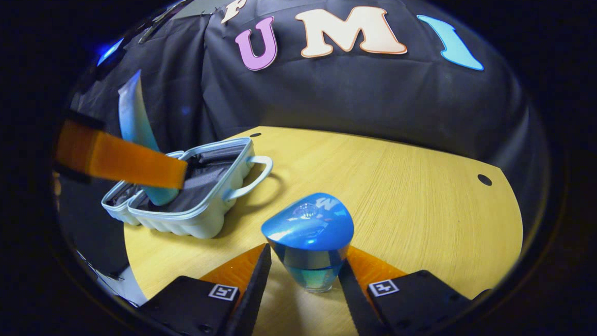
Estimate depth: the case @ (191, 191). (Unit: cm)
=> I'd estimate 33.1 cm.
Along the viewing direction, how far away is the surface at (220, 243)? (Unit: cm)
=> Estimated at 21.4 cm.
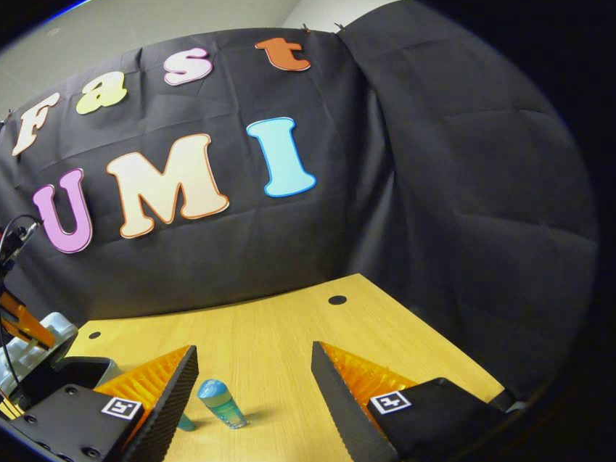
Estimate depth: the black cloth wall @ (441, 197). (Unit: cm)
=> I'd estimate 68.9 cm.
Along the viewing direction, how far away is the surface at (332, 265)? (Unit: cm)
=> Estimated at 82.5 cm.
